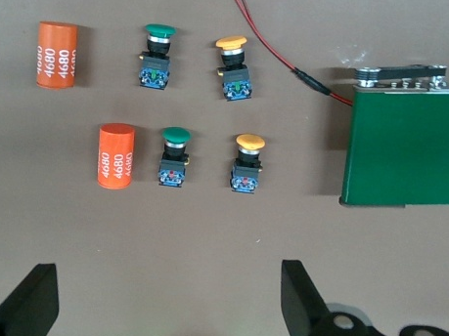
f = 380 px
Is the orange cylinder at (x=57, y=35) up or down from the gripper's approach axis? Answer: In the end effector's frame, pointing straight at the orange cylinder at (x=57, y=35) requires the gripper to move up.
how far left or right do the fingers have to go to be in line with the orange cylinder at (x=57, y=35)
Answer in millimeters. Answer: 157 mm left to line up with the orange cylinder at (x=57, y=35).
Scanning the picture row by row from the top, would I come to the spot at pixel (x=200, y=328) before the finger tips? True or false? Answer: False.
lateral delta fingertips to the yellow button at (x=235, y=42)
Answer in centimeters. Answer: From here, 5.8 cm right.
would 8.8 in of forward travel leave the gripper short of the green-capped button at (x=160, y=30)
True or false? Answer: True
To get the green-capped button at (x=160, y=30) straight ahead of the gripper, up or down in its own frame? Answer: To aim directly at the green-capped button at (x=160, y=30), the end effector must shift, in its own frame, up.
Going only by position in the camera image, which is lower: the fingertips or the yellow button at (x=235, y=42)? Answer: In the camera image, the fingertips appear lower than the yellow button at (x=235, y=42).
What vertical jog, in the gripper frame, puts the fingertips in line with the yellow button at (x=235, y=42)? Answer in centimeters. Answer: For the arm to point straight at the yellow button at (x=235, y=42), its up/down shift in the gripper frame is 13.9 cm up.
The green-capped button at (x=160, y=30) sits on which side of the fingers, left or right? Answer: Pretty sure it's left.
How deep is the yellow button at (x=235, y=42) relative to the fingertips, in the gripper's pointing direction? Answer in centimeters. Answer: 31.3 cm or so.
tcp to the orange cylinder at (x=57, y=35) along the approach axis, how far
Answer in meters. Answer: Approximately 0.305 m.
